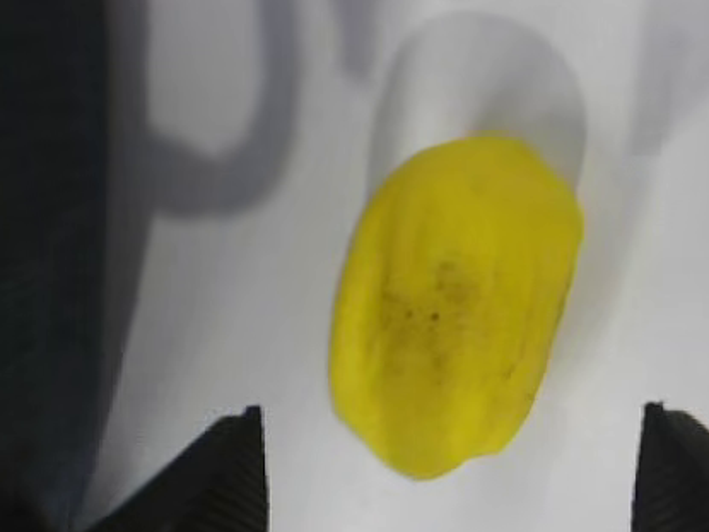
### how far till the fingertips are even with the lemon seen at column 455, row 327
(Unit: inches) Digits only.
0.8

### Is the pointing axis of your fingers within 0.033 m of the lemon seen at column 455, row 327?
Yes.

